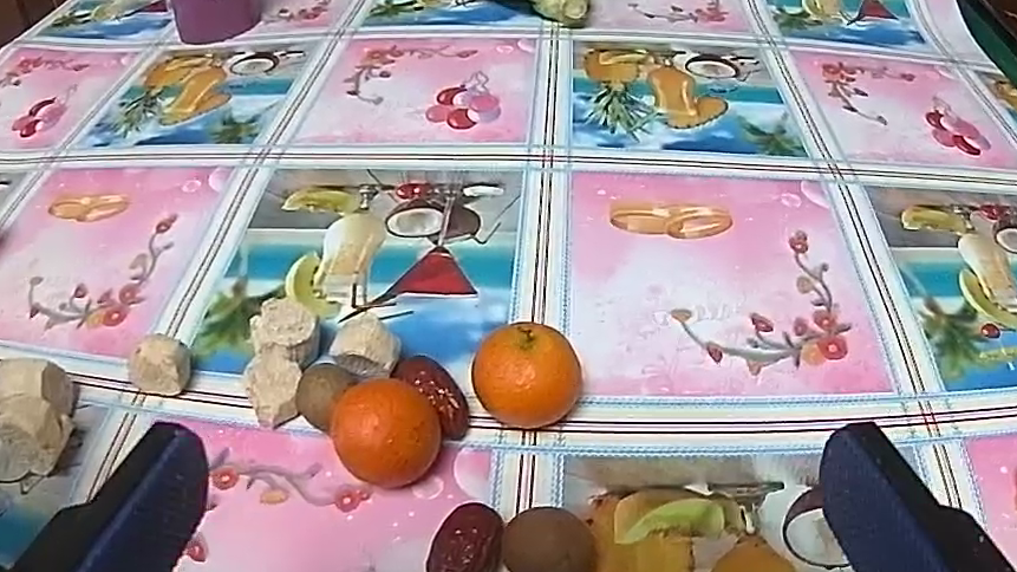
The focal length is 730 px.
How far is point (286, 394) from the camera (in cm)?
23.3
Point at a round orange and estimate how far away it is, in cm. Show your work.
Position in the image: (529, 375)
Opposite edges: (471, 375), (581, 375)
Size in pixels = 581 - 471 = 110 px
Actual size: about 3.5 cm
Depth = focal length * actual size / size in pixels = 730 * 3.5 / 110 = 23.2 cm
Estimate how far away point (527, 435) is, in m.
0.23
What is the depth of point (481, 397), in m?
0.23
